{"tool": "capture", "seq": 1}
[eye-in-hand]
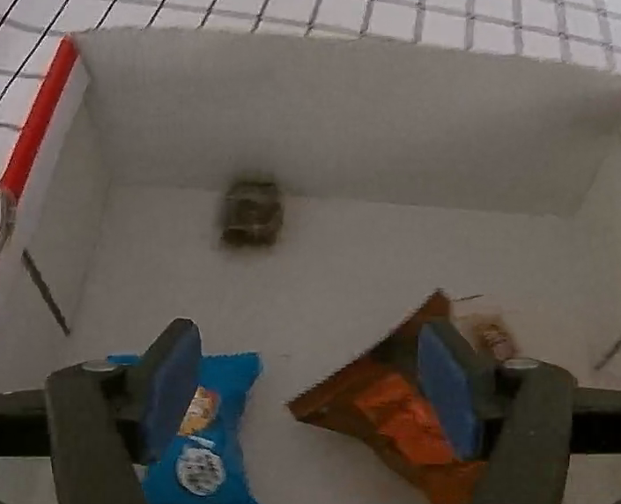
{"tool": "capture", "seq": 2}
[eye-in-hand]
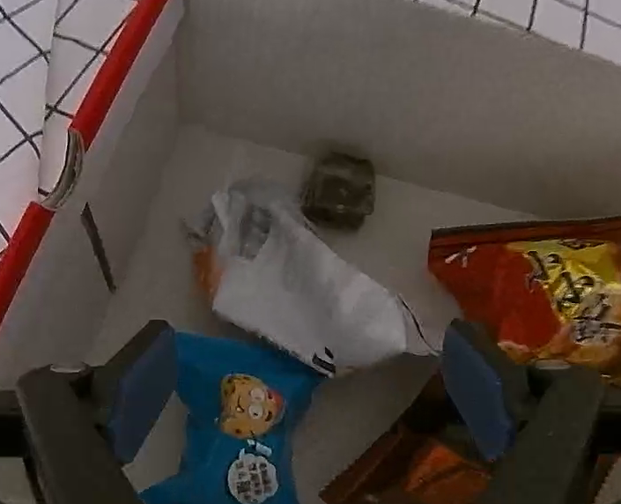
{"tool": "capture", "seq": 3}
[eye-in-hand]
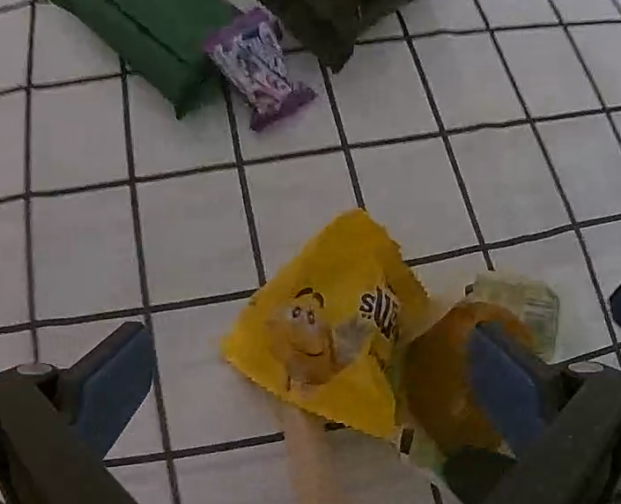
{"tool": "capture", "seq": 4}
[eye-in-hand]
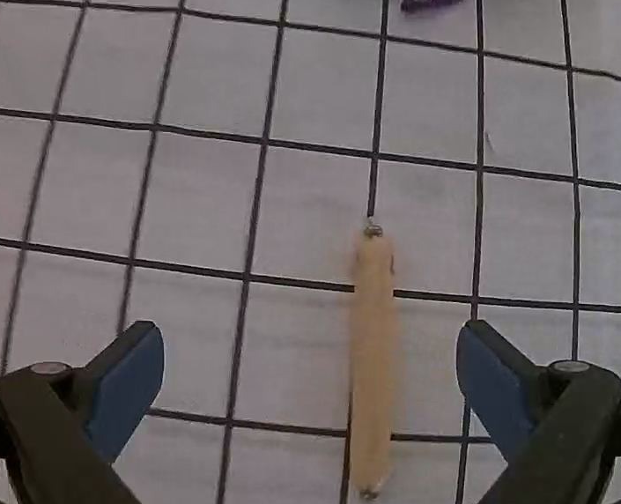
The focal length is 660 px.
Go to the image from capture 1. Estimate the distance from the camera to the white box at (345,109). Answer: 31 cm
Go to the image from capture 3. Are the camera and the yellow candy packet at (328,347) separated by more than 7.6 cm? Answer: Yep
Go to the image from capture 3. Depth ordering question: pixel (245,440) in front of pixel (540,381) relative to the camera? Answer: Nope
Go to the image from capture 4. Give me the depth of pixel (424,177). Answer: 22 cm
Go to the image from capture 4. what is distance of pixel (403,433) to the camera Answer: 20 cm
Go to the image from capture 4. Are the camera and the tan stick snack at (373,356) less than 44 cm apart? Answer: Yep
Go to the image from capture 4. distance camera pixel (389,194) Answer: 22 cm
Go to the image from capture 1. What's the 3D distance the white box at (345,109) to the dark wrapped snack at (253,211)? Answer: 7 cm
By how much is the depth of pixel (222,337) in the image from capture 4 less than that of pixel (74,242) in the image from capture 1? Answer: 10 cm
